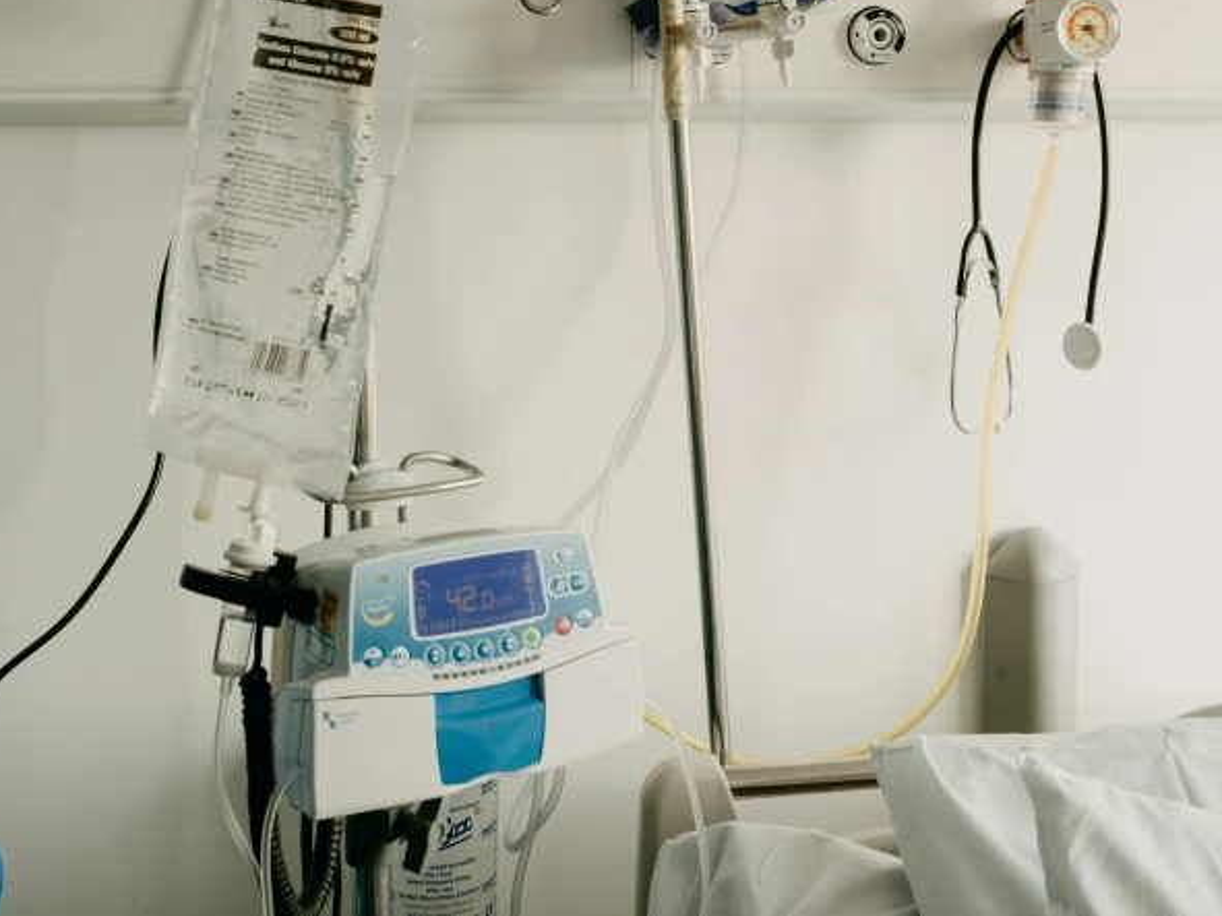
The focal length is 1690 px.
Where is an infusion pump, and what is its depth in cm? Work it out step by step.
Position in the image: (449, 664)
Opposite edges: (276, 706), (631, 631)
Span in the image = sqrt((631 - 276)^2 + (706 - 631)^2) = 363 px
Physical span ≈ 22.3 cm
Depth = focal length * physical span / span in the image = 1690 * 22.3 / 363 = 103.8 cm
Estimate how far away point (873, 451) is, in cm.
148.1
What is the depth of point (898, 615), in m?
1.50
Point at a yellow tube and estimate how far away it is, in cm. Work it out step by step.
Position in the image: (983, 501)
Opposite edges: (852, 755), (1057, 135)
Span in the image = sqrt((1057 - 852)^2 + (755 - 135)^2) = 653 px
Physical span ≈ 56.0 cm
Depth = focal length * physical span / span in the image = 1690 * 56.0 / 653 = 144.9 cm
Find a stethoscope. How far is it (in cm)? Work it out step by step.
Position in the image: (985, 249)
Opposite edges: (1010, 418), (1022, 13)
Span in the image = sqrt((1022 - 1010)^2 + (418 - 13)^2) = 405 px
Physical span ≈ 33.6 cm
Depth = focal length * physical span / span in the image = 1690 * 33.6 / 405 = 140.2 cm
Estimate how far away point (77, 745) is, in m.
1.41
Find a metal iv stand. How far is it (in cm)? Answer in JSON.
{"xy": [681, 96], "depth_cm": 123.4}
